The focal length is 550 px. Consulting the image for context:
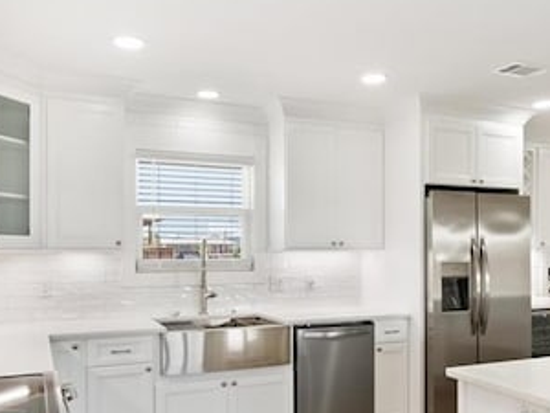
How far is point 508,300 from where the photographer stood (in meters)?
4.01

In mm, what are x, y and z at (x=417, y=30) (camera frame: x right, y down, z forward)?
(685, -838, 2710)

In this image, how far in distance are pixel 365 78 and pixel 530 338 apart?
7.85 ft

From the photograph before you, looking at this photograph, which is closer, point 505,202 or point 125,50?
point 125,50

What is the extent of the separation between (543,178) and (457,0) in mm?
3056

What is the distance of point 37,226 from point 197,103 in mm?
1421

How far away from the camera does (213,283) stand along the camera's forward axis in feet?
13.3

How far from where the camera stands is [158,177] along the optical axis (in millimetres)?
4030

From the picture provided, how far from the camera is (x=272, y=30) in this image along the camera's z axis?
271 cm

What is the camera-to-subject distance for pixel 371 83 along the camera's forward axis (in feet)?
11.7

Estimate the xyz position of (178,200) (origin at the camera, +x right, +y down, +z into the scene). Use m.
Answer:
(-0.71, -0.03, 4.08)

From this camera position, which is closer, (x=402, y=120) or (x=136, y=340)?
(x=136, y=340)

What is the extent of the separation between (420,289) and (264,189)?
1384 millimetres

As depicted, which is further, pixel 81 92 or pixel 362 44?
pixel 81 92

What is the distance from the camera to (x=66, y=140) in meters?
3.42

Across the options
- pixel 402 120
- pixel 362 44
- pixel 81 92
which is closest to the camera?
pixel 362 44

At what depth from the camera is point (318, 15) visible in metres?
2.54

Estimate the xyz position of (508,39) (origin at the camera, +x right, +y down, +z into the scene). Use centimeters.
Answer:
(117, -83, 282)

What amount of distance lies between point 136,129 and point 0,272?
1300 mm

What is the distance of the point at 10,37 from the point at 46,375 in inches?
69.3

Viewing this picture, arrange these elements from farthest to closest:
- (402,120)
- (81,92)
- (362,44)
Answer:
(402,120) > (81,92) > (362,44)

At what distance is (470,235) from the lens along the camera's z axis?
3923mm

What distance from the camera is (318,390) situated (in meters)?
3.61
